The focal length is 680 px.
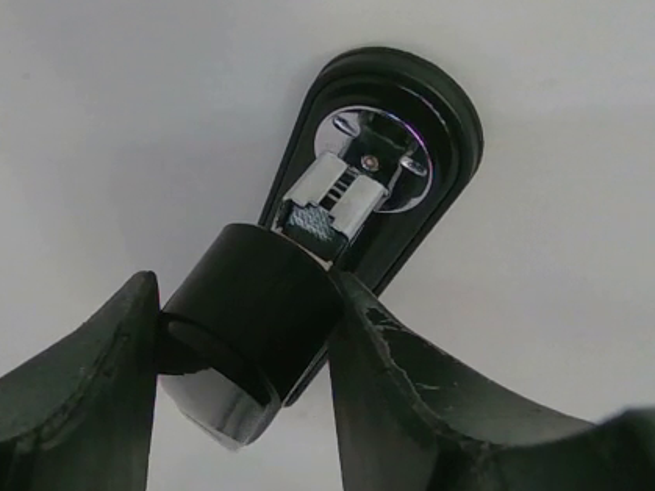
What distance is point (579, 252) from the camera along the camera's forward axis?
0.169 metres

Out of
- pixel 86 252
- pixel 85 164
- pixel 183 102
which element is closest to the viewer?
pixel 183 102

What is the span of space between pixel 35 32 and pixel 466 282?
0.137m

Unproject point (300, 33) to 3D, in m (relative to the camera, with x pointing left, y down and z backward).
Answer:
(0.006, -0.048, -0.150)

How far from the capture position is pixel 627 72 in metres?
0.133

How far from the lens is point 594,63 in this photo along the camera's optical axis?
13.4 centimetres

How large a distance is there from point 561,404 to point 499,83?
0.370ft

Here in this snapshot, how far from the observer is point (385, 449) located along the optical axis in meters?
0.084

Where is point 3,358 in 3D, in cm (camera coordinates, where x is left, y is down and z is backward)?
(17.8, 6.3, -35.7)

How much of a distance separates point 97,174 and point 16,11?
57 mm

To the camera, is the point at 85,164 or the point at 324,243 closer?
the point at 324,243

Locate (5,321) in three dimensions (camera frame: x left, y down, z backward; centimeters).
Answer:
(15.9, 3.8, -31.9)

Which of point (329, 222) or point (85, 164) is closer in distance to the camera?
point (329, 222)

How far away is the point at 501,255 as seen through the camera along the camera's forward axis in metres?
0.178

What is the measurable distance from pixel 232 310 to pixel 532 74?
7.7cm

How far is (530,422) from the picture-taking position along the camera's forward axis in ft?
0.229

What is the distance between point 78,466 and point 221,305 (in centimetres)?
4.9

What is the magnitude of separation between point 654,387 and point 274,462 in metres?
0.180

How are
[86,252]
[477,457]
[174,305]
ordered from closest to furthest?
[477,457], [174,305], [86,252]

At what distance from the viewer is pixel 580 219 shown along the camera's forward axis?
0.530 ft

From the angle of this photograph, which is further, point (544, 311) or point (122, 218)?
point (122, 218)

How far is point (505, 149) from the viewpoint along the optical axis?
15.5 centimetres

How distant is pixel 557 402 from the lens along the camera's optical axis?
0.701 ft
